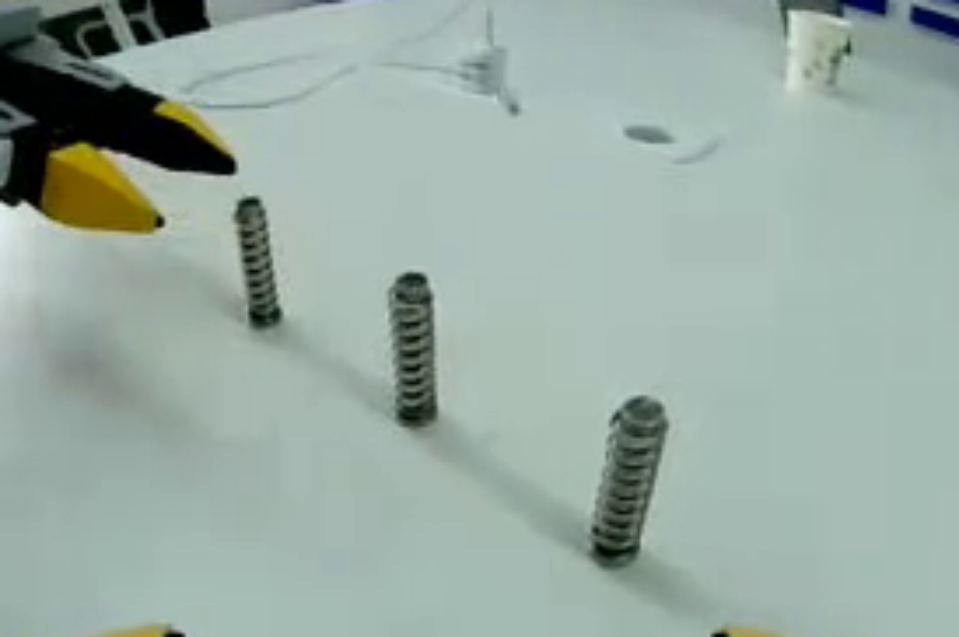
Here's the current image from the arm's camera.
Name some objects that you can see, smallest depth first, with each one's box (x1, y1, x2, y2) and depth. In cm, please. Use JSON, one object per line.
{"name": "metal spring", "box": [592, 396, 668, 564], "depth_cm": 18.4}
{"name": "metal spring", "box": [388, 273, 438, 427], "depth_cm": 24.2}
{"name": "metal spring", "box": [234, 196, 284, 329], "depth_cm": 30.5}
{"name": "white paper cup", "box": [784, 10, 850, 91], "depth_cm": 65.9}

